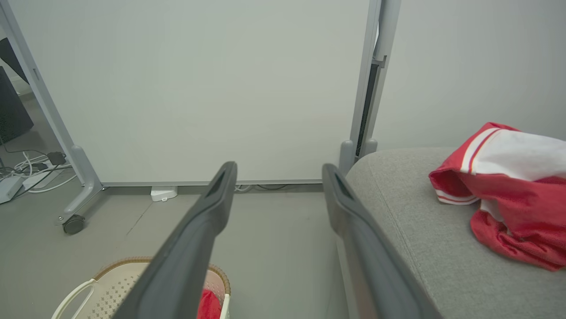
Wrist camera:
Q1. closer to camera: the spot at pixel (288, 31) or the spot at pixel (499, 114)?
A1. spot at pixel (288, 31)

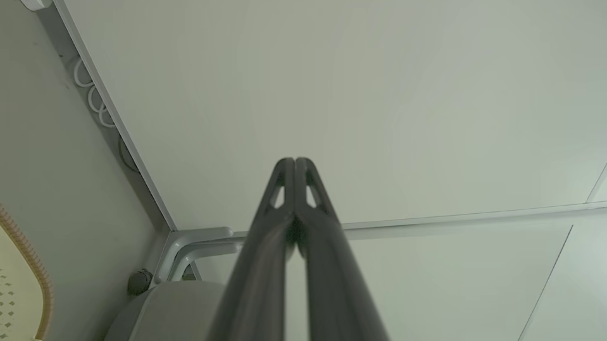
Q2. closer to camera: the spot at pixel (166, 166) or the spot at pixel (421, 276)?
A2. spot at pixel (166, 166)

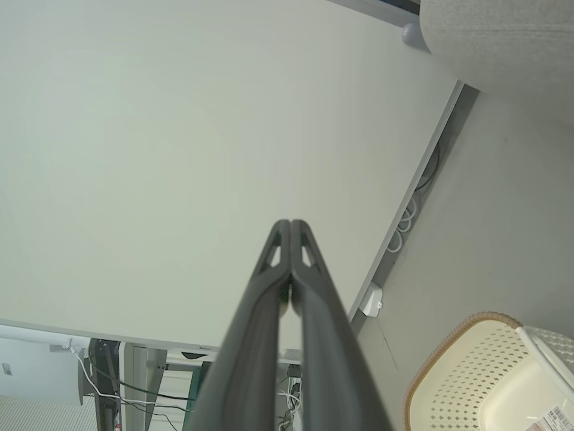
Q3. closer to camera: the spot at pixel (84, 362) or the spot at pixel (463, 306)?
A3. spot at pixel (463, 306)

